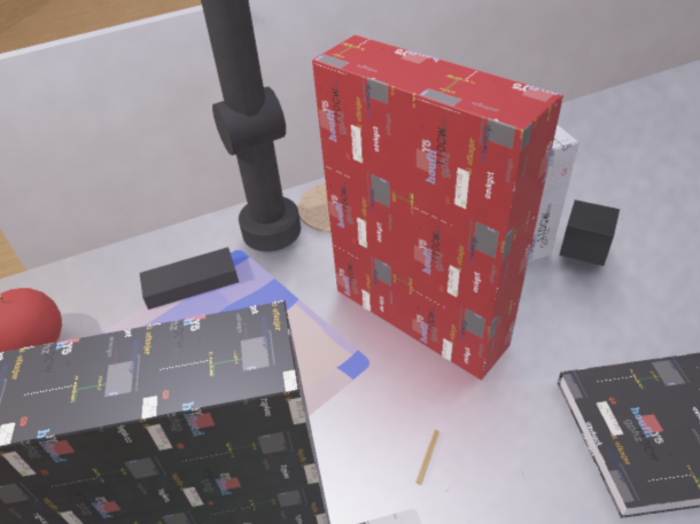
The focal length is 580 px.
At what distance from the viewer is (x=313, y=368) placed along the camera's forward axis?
1.926 feet

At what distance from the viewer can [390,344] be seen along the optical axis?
603 millimetres

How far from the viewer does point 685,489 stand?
0.47 metres

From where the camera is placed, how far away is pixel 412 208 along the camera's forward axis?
0.48m

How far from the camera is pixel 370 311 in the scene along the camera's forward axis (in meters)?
0.63

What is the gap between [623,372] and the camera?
0.55 m

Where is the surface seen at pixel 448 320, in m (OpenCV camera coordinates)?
(0.089, 0.053, 0.546)

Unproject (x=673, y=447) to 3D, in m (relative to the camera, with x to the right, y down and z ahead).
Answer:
(0.259, 0.149, 0.496)

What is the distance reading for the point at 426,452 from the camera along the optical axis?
0.52 m

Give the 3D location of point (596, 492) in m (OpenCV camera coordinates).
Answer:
(0.197, 0.185, 0.492)

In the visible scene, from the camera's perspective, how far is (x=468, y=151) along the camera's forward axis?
0.41 metres

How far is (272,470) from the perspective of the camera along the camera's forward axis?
0.29 metres
